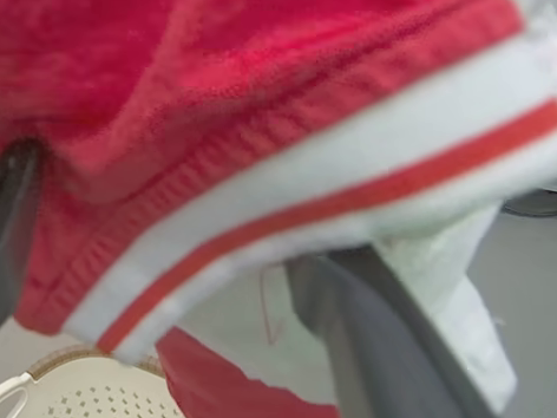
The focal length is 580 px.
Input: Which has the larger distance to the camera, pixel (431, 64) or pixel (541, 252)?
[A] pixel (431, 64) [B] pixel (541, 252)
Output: B
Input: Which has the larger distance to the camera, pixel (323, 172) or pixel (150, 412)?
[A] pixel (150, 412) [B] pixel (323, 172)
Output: A
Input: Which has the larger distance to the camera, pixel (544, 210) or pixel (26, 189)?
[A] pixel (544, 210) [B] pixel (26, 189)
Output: A
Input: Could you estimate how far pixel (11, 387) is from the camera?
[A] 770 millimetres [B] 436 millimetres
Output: B
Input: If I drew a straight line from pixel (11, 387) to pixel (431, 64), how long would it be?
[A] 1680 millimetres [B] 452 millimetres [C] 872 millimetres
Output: B
